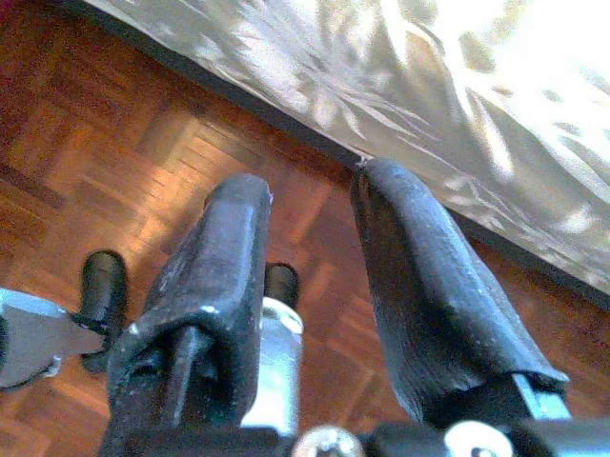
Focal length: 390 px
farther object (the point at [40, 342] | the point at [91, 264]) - the point at [91, 264]
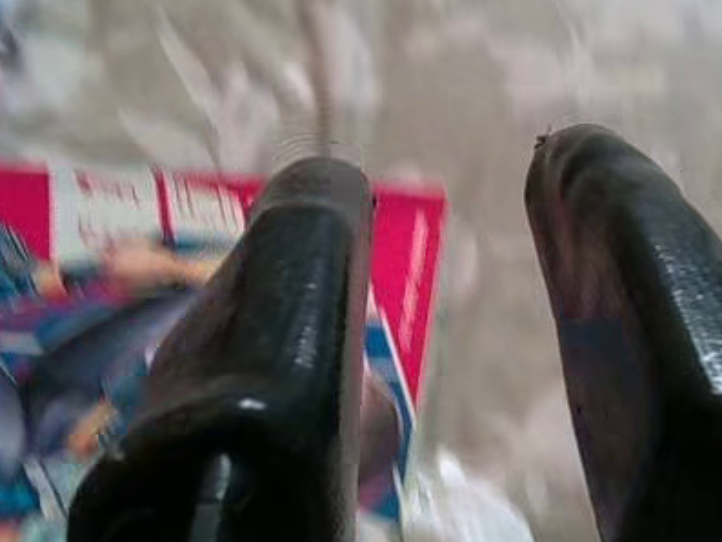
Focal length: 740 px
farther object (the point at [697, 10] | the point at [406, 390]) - the point at [697, 10]
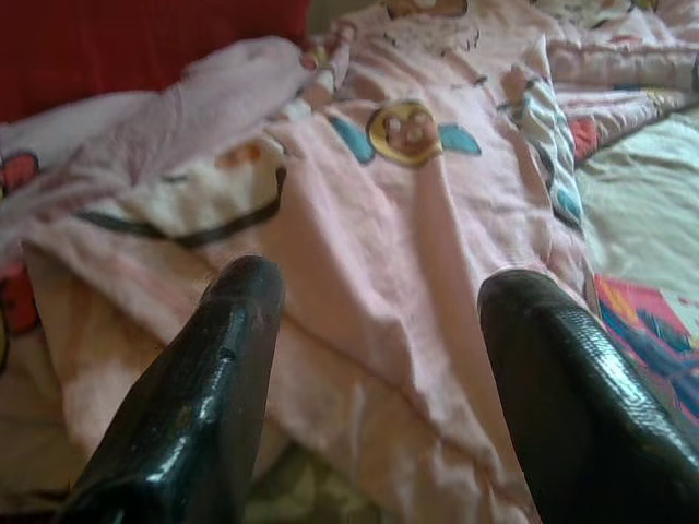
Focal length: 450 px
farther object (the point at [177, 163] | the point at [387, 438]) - the point at [177, 163]
